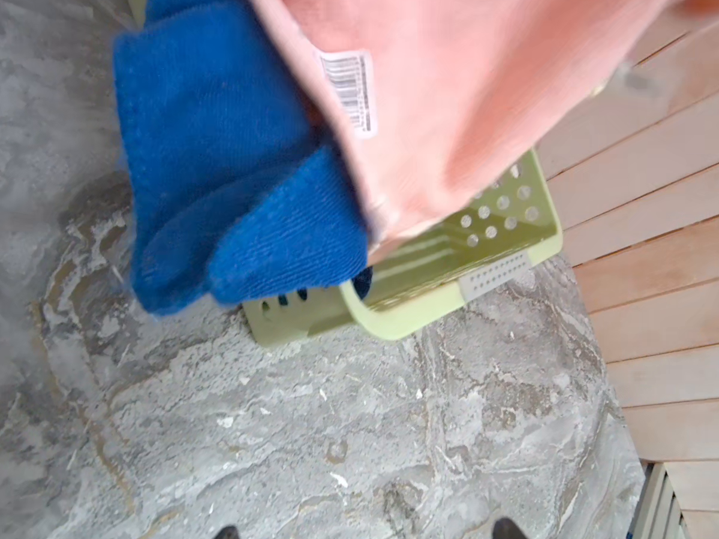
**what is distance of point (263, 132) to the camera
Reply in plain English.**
125 millimeters from the camera.

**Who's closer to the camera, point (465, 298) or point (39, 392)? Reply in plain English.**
Point (39, 392) is the nearer one.

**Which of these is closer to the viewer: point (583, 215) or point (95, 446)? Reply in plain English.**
Closer: point (95, 446)

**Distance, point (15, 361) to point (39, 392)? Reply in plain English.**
Approximately 13 millimeters.

